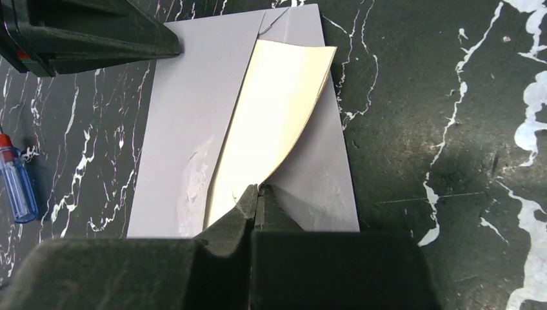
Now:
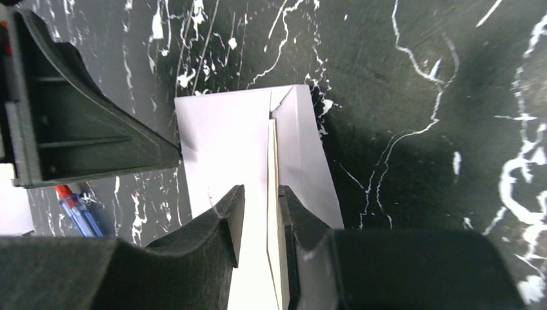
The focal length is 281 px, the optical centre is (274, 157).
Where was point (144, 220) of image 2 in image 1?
[91, 158]
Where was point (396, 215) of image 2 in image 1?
[382, 51]
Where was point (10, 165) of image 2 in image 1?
out of view
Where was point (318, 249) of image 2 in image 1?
on the gripper
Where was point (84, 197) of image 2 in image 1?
[27, 153]
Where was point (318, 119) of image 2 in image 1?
out of view
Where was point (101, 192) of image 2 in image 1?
[48, 141]
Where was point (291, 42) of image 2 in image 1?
out of view
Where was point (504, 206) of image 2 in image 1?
[500, 1]
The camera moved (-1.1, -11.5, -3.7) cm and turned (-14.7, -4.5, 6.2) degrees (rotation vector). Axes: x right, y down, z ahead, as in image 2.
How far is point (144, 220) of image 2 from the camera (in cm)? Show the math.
Same point in image 1: (91, 158)
Lens distortion: small
Without the rotation = (91, 158) rotated by (14.7, 4.5, -6.2) degrees = (115, 105)
Shift in y = 105 - 220 = -115 px
Pixels from centre = 105 - 157 = -52 px
Depth = (focal length · move down - pixels from centre · move ahead) / shift = (281 · (-11.5) - (-52) · (-3.7)) / (-115) = (-3231.5 - 192.4) / (-115) = -3423.9 / (-115) = 29.8 cm
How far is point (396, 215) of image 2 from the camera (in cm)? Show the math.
Same point in image 1: (382, 51)
Lens distortion: small
Without the rotation = (382, 51) rotated by (14.7, 4.5, -6.2) degrees = (409, -64)
Shift in y = -64 - 215 = -279 px
Pixels from centre = -64 - 157 = -221 px
Depth = (focal length · move down - pixels from centre · move ahead) / shift = (281 · (-11.5) - (-221) · (-3.7)) / (-279) = (-3231.5 - 817.7) / (-279) = -4049.2 / (-279) = 14.5 cm
